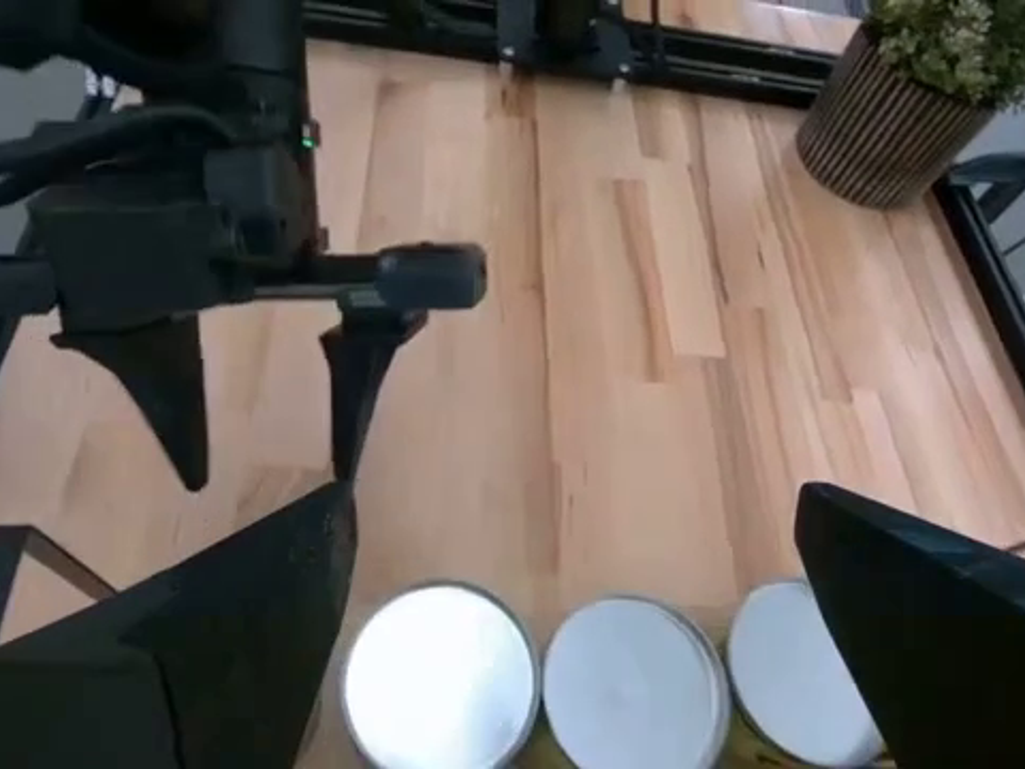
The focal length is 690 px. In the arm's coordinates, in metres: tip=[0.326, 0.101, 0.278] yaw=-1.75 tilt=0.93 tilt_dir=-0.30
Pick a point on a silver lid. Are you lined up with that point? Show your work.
Silver lid: pixel (438, 676)
Going straight down, the gripper lands at: (481, 673)
Offset right in the picture ≈ -0.014 m
Offset up in the picture ≈ -0.002 m
Picture right, in the arm's axes = (cos(yaw), sin(yaw)) = (cos(-1.75), sin(-1.75)) = (-0.178, -0.984)
Picture up, in the arm's axes = (-sin(yaw), cos(yaw)) = (0.984, -0.178)
Move = offset right × picture right + offset up × picture up = -0.014 × (-0.178, -0.984) + (-0.002) × (0.984, -0.178) = (0.001, 0.014) m
Target = tip + move = (0.326, 0.101) + (0.001, 0.014) = (0.327, 0.115) m
Length of the move = √(0.001² + 0.014²) = 0.014 m
Lined up (within 0.02 m)? 0.014 < 0.02, so yes
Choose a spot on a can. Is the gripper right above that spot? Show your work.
Can: pixel (799, 703)
Going straight down, the gripper lands at: (481, 673)
Offset right in the picture ≈ 0.118 m
Offset up in the picture ≈ -0.007 m
Picture right, in the arm's axes = (cos(yaw), sin(yaw)) = (cos(-1.75), sin(-1.75)) = (-0.178, -0.984)
Picture up, in the arm's axes = (-sin(yaw), cos(yaw)) = (0.984, -0.178)
Move = offset right × picture right + offset up × picture up = 0.118 × (-0.178, -0.984) + (-0.007) × (0.984, -0.178) = (-0.028, -0.115) m
Target = tip + move = (0.326, 0.101) + (-0.028, -0.115) = (0.298, -0.014) m
Length of the move = √((-0.028)² + (-0.115)²) = 0.118 m
Lined up (within 0.02 m)? 0.118 ≥ 0.02, so no
